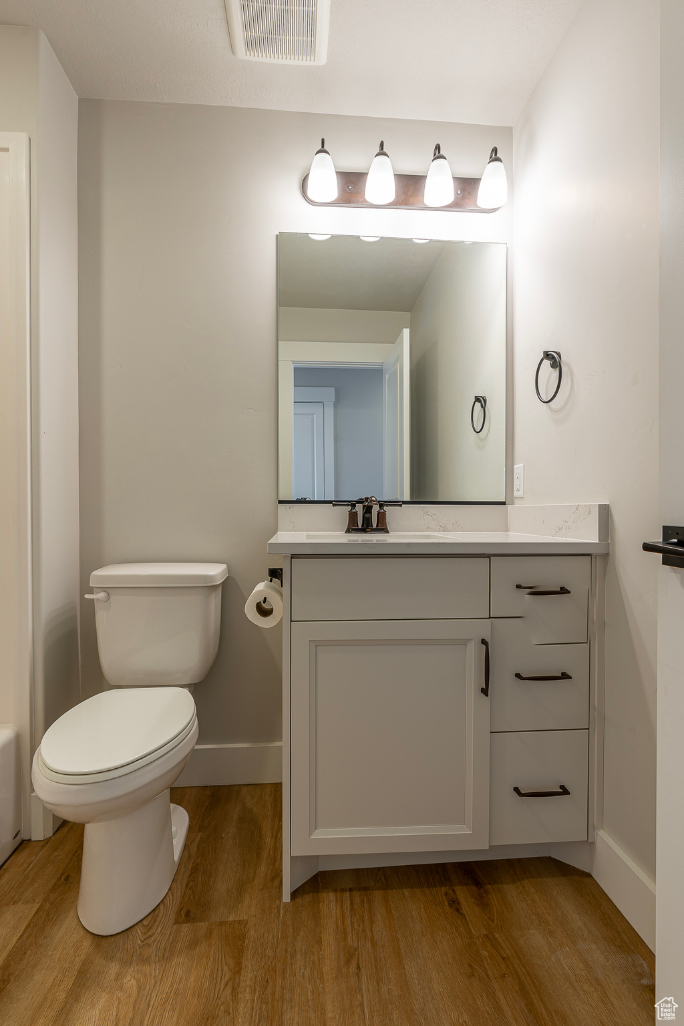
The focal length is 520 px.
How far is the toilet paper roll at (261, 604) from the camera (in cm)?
144.5
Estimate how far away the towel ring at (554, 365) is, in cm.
159.2
